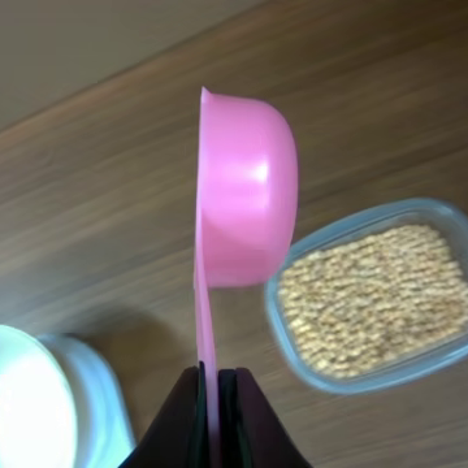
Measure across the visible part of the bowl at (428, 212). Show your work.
Actual size ≈ 12.2 cm
Edge pixels: (351, 216), (419, 376)
Size in the image = √((419 − 351)² + (376 − 216)²) = 174 px
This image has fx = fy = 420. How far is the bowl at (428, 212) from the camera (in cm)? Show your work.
Depth = focal length × actual size ÷ size in the image = 420 × 12.2 ÷ 174 = 29.4 cm
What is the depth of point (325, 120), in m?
0.43
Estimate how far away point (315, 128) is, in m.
0.43
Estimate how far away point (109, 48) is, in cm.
46.5
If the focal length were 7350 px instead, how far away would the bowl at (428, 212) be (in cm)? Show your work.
Depth = focal length × actual size ÷ size in the image = 7350 × 12.2 ÷ 174 = 515.3 cm
